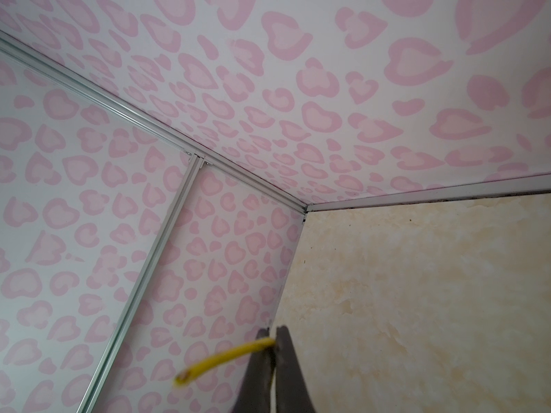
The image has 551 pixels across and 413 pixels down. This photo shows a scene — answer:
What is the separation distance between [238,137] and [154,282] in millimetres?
452

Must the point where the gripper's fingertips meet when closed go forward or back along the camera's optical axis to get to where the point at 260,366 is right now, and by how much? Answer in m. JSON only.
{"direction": "back", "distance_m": 0.023}

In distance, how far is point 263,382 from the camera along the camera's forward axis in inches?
2.57

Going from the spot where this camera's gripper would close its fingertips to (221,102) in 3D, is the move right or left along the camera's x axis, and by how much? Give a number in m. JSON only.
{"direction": "left", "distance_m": 0.107}

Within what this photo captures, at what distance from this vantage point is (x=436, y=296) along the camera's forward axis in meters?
0.361

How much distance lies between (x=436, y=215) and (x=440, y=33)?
11.01 inches

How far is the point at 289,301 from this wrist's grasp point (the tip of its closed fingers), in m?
0.625

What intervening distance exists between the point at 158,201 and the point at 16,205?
304mm

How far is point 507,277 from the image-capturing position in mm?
302

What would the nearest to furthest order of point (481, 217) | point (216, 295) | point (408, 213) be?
1. point (481, 217)
2. point (408, 213)
3. point (216, 295)

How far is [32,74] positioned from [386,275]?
0.920 meters

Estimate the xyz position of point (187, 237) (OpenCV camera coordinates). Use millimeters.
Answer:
(-269, 90, 697)

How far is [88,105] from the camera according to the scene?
602 mm

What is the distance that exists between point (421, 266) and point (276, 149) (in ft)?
1.211

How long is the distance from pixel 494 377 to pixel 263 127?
1.628 feet

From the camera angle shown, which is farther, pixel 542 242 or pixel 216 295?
pixel 216 295

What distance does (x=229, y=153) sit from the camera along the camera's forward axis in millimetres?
685

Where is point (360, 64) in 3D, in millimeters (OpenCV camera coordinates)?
(103, -163, 286)

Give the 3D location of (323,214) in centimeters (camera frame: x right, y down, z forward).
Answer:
(14.4, 2.4, 70.4)

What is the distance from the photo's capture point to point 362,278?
0.493 meters

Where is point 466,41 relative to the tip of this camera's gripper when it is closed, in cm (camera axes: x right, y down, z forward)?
(18.5, -19.9, 13.1)

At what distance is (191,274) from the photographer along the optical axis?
27.50 inches

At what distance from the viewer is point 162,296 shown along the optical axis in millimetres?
660

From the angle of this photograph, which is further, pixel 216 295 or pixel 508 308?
pixel 216 295

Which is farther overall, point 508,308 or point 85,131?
point 85,131

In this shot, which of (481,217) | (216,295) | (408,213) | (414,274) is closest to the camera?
(481,217)

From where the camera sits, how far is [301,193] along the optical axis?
767 mm
